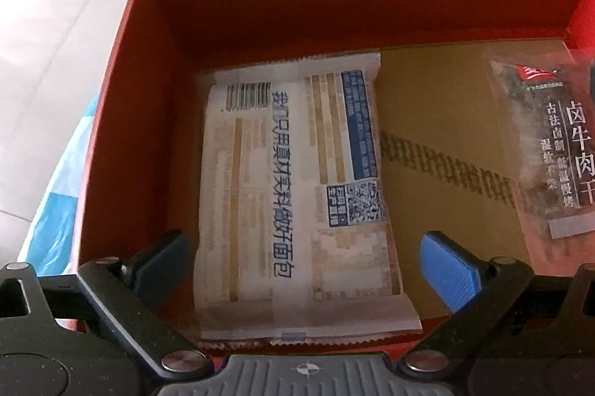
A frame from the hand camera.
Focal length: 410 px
Q1. Which side of the jerky pouch, left or right as the camera sees it, would you poke so that it slides closer to the bread packet at pixel (298, 197)?
A1. right

Q2. Does the red box at pixel (115, 125) appear somewhere other than left of the photo's centre?
A2. no

Q3. If the wrist turned the camera toward the jerky pouch, would it be turning right or left?
A3. right

Q4. When adding a border on one side to centre the red box at pixel (115, 125), which side gets the border, right or left?
A4. left

